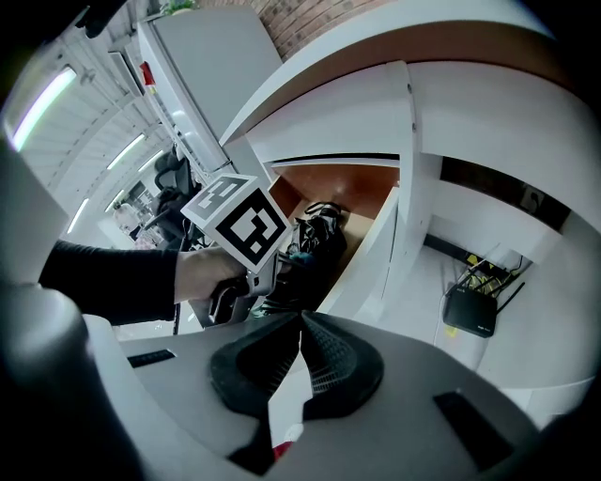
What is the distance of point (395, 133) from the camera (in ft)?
0.286

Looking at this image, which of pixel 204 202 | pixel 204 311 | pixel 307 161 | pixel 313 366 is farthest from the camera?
pixel 307 161

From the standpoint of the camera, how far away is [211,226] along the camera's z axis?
0.093 metres

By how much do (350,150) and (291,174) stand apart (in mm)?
178

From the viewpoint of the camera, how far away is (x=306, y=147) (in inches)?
6.89

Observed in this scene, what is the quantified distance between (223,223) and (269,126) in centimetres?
19.4

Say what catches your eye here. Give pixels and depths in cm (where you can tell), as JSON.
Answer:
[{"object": "black router", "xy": [470, 309]}, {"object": "umbrella", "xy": [319, 230], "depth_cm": 23.2}]

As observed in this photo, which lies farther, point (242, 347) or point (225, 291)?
point (225, 291)

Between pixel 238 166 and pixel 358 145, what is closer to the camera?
pixel 358 145

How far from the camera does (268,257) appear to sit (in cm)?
13.7

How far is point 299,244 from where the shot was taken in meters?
0.245

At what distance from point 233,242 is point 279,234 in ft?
0.156

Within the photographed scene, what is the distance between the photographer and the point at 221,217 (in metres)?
0.098

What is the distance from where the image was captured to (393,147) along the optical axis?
3.82 inches

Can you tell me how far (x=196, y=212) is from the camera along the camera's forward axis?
0.105m

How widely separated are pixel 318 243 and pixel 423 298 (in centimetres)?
71.0

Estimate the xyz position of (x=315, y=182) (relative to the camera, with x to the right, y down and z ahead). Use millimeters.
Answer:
(30, -118, 263)

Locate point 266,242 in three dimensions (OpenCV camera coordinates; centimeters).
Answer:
(-3.3, 0.0, 13.2)
